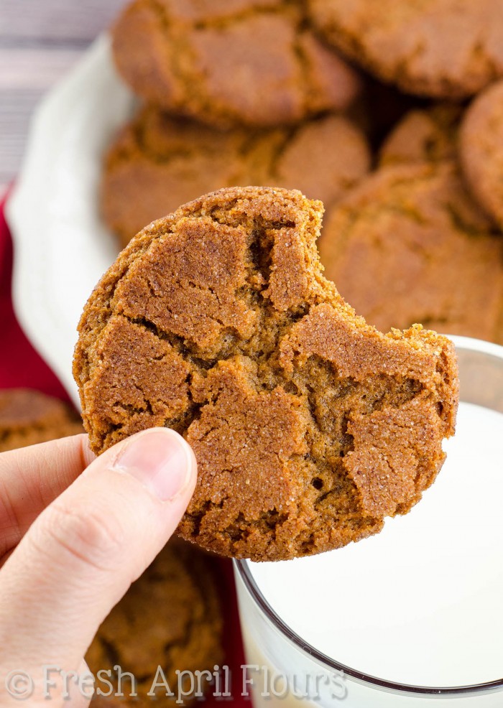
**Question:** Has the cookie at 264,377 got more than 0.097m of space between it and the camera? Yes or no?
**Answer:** Yes.

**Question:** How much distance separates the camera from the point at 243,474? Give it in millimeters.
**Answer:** Roughly 231mm.

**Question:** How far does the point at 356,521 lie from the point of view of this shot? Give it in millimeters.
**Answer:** Roughly 233mm.

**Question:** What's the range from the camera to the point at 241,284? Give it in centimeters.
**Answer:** Roughly 23.3cm.

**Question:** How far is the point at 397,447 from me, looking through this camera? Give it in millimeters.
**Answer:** Roughly 231mm.

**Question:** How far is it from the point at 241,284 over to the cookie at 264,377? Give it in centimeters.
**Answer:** Roughly 2.0cm.

